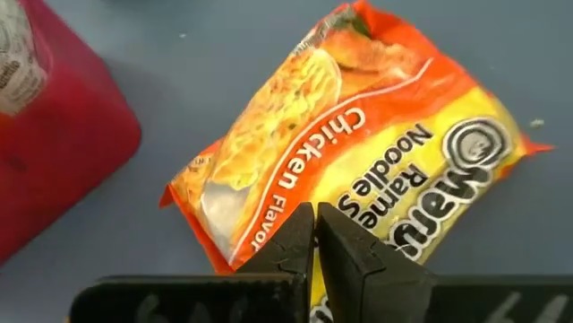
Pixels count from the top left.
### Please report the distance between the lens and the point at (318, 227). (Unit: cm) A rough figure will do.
9 centimetres

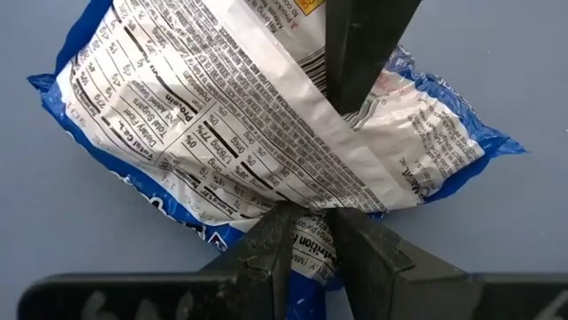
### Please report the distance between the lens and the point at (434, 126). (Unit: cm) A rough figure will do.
9 centimetres

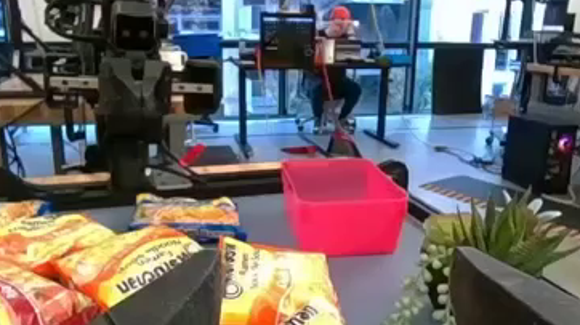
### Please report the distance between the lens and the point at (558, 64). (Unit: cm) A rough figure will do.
241 centimetres

